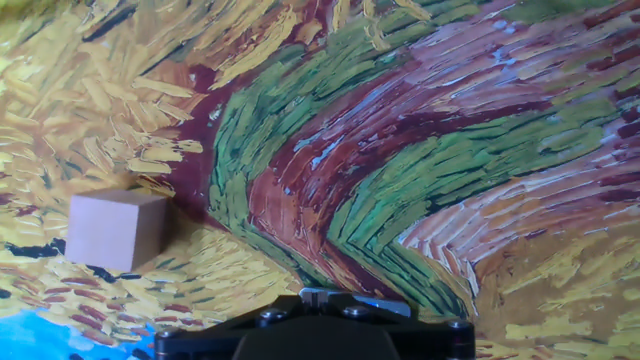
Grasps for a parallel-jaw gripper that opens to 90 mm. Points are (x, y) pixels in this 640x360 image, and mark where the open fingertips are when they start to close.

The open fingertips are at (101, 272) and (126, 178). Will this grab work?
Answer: Yes

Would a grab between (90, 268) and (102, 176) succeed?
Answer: Yes

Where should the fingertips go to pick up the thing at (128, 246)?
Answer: [[119, 178], [126, 273]]

